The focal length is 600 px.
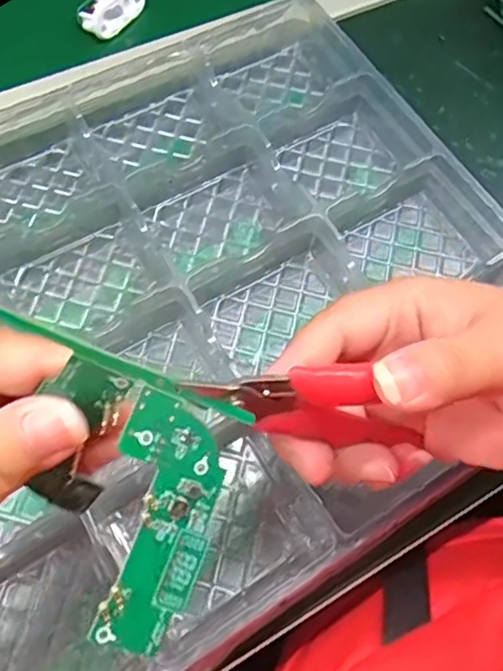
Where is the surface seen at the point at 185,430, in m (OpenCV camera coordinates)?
(-0.018, 0.025, 0.162)

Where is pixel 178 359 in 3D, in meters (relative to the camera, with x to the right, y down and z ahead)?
(-0.040, 0.013, 0.330)

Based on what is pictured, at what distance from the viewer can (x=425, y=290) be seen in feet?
0.709

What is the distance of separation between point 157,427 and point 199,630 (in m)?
0.165

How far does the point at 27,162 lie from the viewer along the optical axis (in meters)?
0.374

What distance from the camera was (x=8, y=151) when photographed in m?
0.361

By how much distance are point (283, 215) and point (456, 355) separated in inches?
8.18

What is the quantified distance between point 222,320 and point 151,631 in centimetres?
20.0

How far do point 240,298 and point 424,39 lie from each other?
281 millimetres

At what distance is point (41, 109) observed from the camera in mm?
348

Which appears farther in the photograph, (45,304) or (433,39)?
(433,39)

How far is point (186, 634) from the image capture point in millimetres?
282

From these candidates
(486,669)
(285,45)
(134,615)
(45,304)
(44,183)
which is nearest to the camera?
(134,615)

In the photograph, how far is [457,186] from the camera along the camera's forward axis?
13.95 inches

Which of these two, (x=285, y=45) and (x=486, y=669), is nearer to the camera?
(x=486, y=669)

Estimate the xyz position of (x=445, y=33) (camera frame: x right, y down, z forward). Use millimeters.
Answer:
(157, -244, 462)

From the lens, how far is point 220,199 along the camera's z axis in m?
0.374

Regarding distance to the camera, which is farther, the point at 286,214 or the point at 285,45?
the point at 285,45

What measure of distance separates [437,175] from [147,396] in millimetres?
276

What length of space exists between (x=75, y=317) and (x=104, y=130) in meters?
0.136

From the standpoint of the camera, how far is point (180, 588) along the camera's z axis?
16.1cm

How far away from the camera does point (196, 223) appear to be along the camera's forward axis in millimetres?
368

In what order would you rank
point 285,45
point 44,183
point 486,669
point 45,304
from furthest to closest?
1. point 285,45
2. point 44,183
3. point 45,304
4. point 486,669
